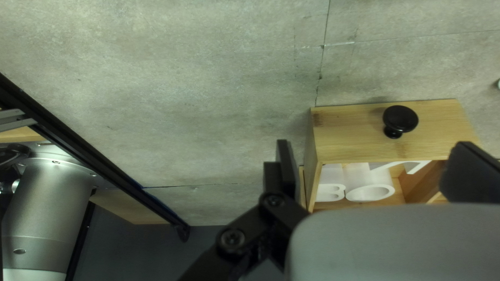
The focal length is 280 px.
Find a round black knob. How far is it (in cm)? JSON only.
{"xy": [400, 117], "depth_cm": 25.7}
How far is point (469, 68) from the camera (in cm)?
25.8
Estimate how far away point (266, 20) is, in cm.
21.7
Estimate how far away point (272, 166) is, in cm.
13.5
